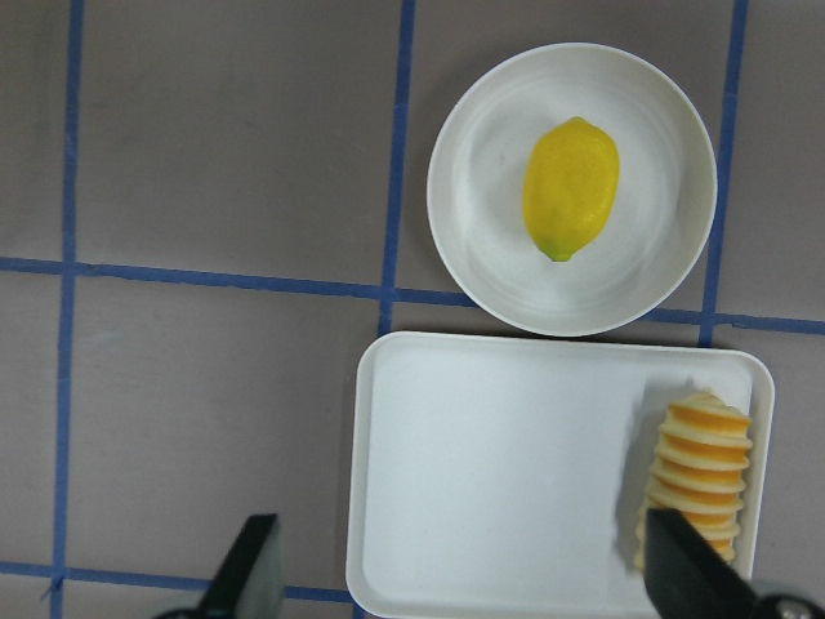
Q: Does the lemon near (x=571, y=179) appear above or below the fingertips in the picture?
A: Above.
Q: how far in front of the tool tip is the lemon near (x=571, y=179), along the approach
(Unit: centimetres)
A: 23.0 centimetres.
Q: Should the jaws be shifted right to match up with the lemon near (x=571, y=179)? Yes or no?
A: Yes.
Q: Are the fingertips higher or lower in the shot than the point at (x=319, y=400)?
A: Lower.
